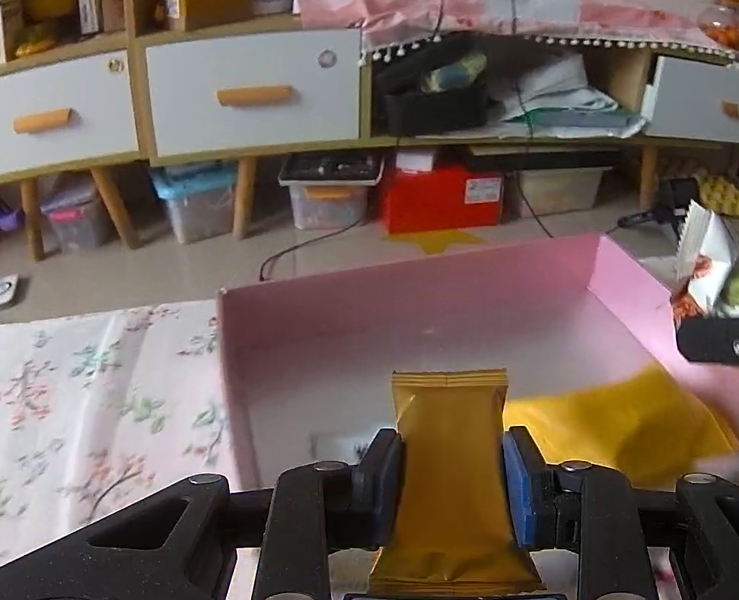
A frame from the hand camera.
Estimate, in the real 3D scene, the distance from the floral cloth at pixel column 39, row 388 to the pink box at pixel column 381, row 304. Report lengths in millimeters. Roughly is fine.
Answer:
Best guess: 225 millimetres.
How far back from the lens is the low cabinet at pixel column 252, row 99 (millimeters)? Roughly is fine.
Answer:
I'd say 900 millimetres.
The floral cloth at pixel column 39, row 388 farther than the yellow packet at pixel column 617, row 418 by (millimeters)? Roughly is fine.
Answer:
89 millimetres.
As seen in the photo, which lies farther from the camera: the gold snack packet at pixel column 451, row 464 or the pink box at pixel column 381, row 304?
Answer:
The pink box is further away.
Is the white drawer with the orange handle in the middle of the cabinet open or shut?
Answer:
The drawer is shut.
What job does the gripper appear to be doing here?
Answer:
picking up or placing packets
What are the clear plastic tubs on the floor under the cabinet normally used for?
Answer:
storing household items
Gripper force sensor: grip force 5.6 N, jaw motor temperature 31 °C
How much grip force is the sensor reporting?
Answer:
The sensor reports a grip force of 5.6 N.
